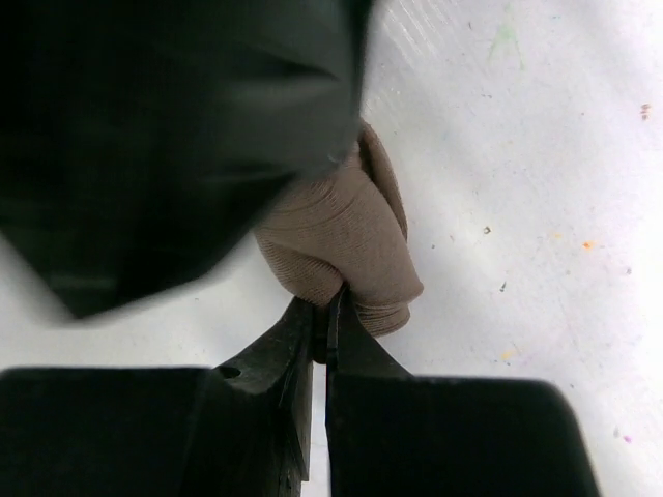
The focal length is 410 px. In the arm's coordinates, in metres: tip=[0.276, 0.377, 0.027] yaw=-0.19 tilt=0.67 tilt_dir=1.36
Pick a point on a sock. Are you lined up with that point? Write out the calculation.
Sock: at (336, 233)
Where the gripper would land, going straight down: (327, 282)
Error right in the image ≈ 0.004 m
Error up in the image ≈ 0.027 m
Image right, in the arm's axes = (cos(yaw), sin(yaw)) = (cos(-0.19), sin(-0.19)) = (0.982, -0.189)
Image up, in the arm's axes = (-sin(yaw), cos(yaw)) = (0.189, 0.982)
Move = error right × image right + error up × image up = 0.004 × (0.982, -0.189) + 0.027 × (0.189, 0.982) = (0.009, 0.026) m
Target = tip + move = (0.276, 0.377) + (0.009, 0.026) = (0.285, 0.403) m
Distance to move = √(0.009² + 0.026²) = 0.028 m
Lined up (within 0.02 m)? 0.028 ≥ 0.02, so no
